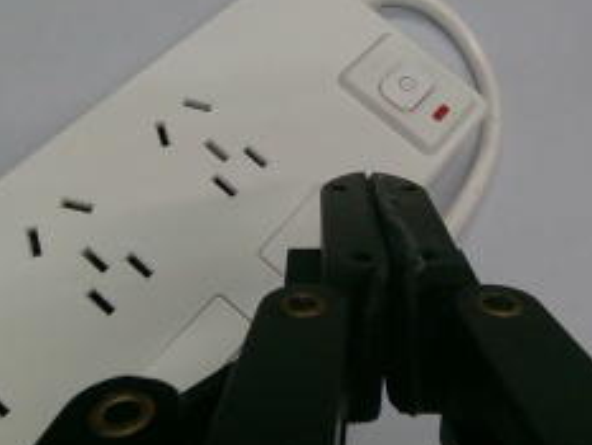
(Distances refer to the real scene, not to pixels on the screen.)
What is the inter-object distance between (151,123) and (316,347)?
11.1cm

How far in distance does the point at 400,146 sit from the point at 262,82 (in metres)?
0.046

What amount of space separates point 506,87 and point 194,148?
0.414ft

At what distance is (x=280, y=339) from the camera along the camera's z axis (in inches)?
2.67

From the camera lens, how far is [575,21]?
0.227 meters

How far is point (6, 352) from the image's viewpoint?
13.3 cm

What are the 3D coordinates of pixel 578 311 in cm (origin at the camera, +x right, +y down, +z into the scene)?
(9.6, 3.0, 18.1)

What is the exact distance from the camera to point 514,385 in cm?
5.9

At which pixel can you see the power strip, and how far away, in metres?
(85, 242), 0.145 metres

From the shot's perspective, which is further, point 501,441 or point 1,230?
point 1,230

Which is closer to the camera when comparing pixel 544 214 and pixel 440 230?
pixel 440 230

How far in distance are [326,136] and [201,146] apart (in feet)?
0.120

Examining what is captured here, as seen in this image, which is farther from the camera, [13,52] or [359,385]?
[13,52]

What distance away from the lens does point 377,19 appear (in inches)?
7.21

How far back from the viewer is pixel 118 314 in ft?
0.457

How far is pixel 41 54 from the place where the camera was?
0.190 meters

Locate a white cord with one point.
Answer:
[491,128]

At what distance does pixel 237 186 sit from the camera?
155mm

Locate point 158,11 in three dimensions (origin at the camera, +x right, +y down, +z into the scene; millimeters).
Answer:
(-49, -76, 202)
